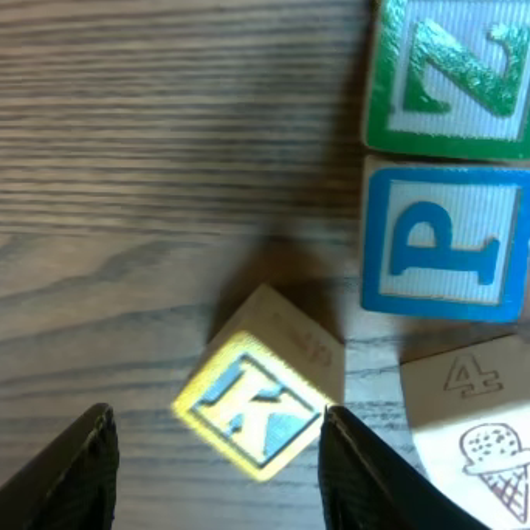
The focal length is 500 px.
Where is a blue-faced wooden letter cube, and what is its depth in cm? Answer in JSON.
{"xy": [448, 214], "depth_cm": 9.4}
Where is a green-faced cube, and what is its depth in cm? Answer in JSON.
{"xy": [473, 27], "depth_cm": 8.5}
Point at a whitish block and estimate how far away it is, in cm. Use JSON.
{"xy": [490, 423], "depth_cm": 10.3}
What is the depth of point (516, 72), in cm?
8.5
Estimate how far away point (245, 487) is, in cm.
15.9
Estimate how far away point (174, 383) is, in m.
0.155
